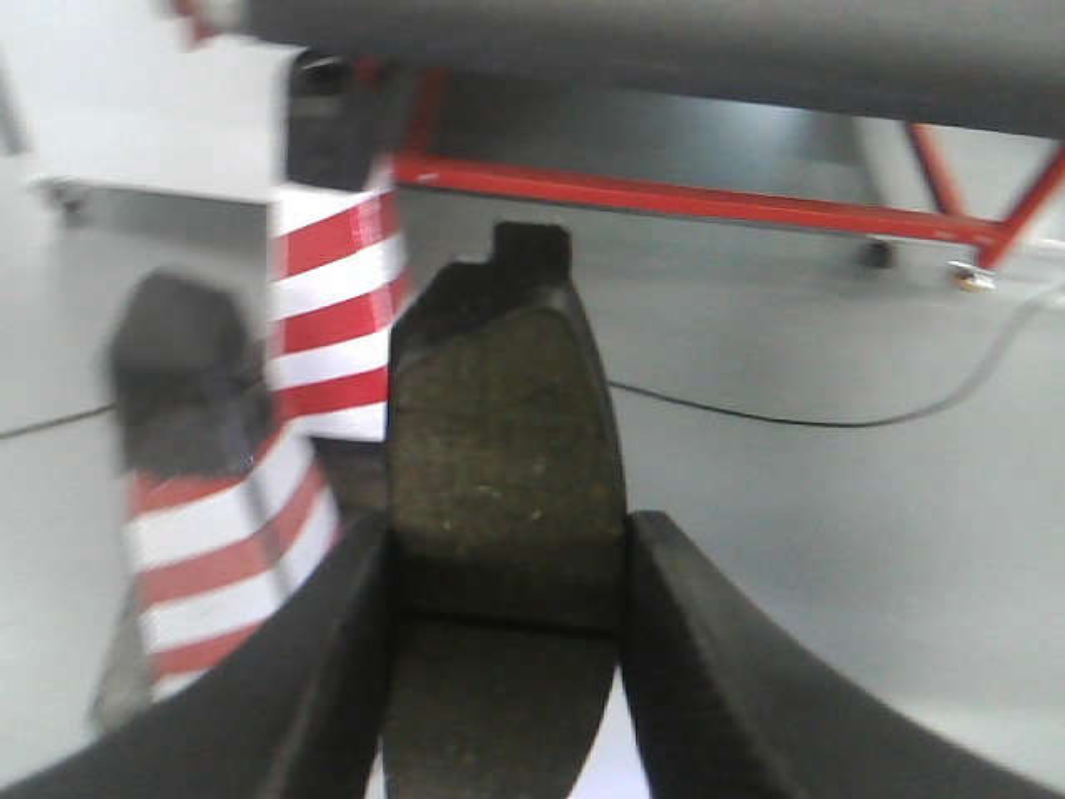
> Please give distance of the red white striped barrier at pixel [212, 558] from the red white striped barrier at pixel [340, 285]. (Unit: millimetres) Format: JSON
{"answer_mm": 407}
